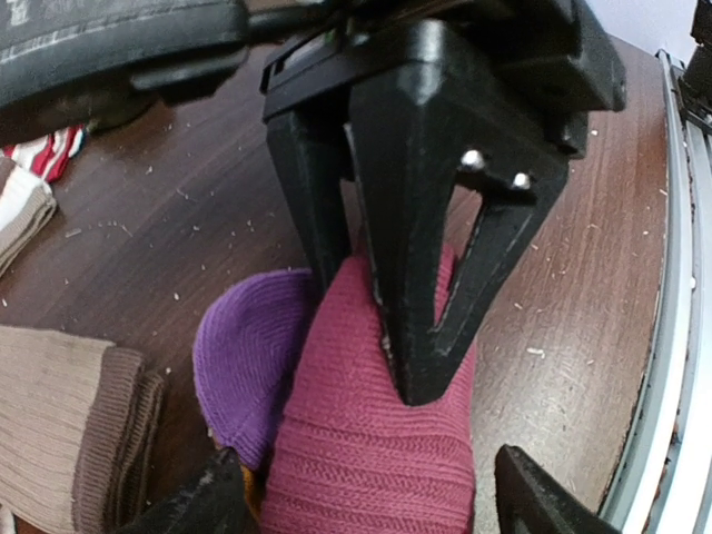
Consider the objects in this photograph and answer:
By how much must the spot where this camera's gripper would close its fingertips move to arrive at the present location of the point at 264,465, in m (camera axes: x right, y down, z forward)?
(-0.030, 0.001, 0.001)

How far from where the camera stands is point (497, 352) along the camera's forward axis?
0.456 feet

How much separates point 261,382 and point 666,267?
0.214m

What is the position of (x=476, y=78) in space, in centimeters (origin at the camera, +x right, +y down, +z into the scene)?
(2.1, -3.8, 6.2)

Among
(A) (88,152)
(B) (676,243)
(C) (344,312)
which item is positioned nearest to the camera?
(C) (344,312)

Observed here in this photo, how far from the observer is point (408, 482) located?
78 millimetres

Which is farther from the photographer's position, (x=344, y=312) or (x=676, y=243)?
(x=676, y=243)

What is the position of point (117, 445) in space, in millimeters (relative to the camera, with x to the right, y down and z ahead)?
(-83, 56, 97)

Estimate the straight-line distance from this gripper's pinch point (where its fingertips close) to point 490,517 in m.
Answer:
0.053

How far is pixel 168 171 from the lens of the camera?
0.197 meters

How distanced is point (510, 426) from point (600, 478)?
0.045 m

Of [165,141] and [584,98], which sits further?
[165,141]

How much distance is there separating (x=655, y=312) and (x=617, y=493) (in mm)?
92

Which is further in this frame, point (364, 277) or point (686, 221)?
point (686, 221)

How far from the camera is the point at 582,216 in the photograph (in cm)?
18.2

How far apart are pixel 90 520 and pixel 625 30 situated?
32.24 inches

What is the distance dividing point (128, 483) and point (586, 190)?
26.4 cm

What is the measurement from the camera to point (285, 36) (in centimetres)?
6.9

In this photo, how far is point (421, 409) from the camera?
91 millimetres

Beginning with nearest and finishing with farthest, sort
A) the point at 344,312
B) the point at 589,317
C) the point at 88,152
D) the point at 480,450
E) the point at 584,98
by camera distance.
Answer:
the point at 584,98 < the point at 344,312 < the point at 480,450 < the point at 589,317 < the point at 88,152

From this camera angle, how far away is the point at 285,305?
0.405 feet

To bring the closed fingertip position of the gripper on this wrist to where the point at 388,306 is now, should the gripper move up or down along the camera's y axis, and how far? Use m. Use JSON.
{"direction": "up", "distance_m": 0.046}

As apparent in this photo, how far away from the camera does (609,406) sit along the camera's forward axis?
125mm

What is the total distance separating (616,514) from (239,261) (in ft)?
0.626

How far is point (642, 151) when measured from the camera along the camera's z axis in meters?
0.226

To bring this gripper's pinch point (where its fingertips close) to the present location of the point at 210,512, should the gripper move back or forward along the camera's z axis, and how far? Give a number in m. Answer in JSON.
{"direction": "back", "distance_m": 0.030}

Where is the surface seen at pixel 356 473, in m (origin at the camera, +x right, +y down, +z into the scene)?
(-0.002, 0.044, 0.077)
